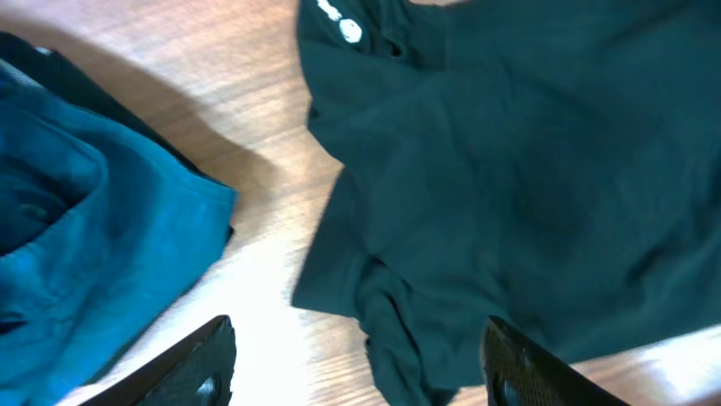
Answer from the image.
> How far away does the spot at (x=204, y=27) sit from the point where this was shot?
around 324 mm
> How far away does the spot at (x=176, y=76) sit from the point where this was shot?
around 327 mm
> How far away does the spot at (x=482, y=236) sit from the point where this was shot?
around 376 mm
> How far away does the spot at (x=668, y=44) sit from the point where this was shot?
around 365 mm
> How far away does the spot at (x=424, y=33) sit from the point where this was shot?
around 342 mm
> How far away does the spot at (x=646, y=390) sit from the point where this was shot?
around 420 mm
